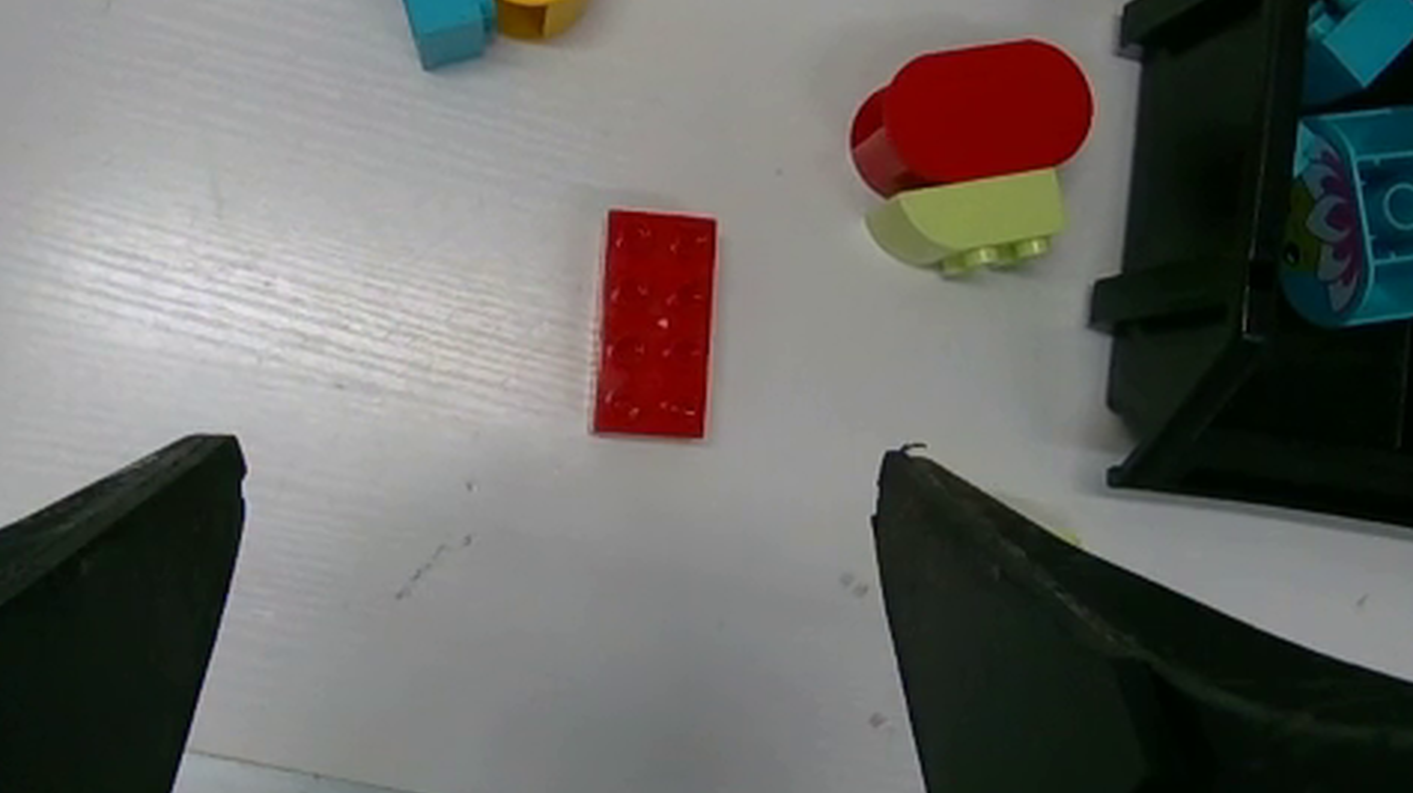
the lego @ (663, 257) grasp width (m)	0.032
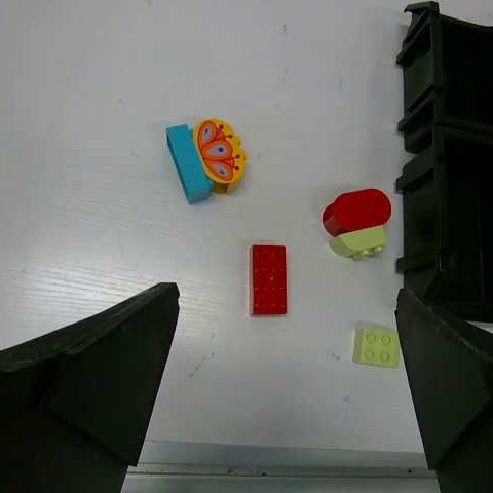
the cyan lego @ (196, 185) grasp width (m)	0.022
